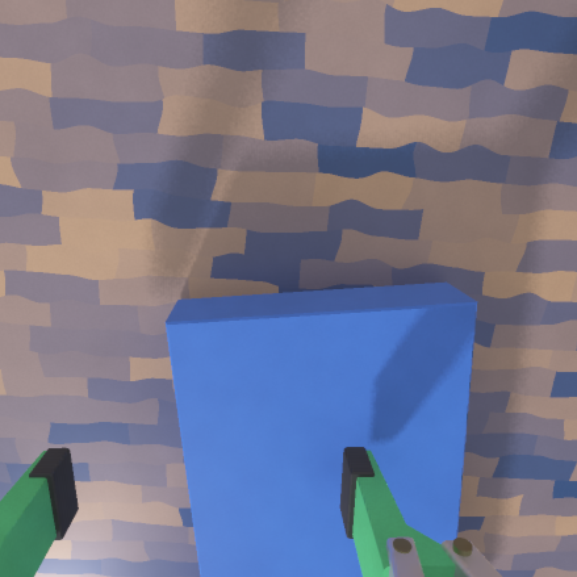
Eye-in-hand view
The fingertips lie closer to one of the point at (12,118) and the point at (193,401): the point at (193,401).
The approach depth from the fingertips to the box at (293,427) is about 1.0 cm.
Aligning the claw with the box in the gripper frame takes 3.0 cm to the right and 1.4 cm up.
